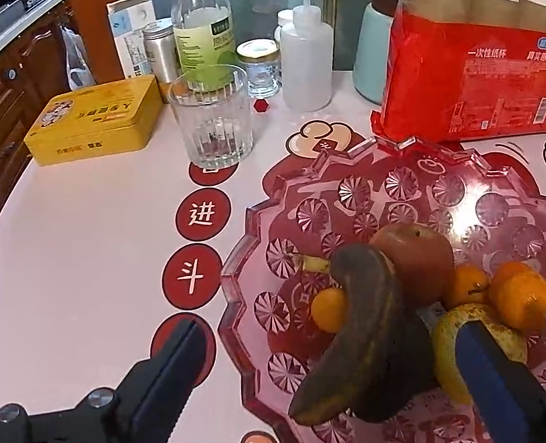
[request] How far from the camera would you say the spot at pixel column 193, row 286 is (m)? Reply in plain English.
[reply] Estimated at 0.301 m.
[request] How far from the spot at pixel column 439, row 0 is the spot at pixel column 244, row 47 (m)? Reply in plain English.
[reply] It comes to 0.255 m.
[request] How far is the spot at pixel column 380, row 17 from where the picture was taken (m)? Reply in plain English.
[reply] Approximately 0.351 m.
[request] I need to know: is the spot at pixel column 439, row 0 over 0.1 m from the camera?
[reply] Yes.
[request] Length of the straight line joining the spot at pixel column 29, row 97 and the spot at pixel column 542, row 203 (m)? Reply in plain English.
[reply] My estimate is 1.645 m.
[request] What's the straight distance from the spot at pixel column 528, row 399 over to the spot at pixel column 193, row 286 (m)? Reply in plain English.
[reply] Around 0.270 m, point to point.
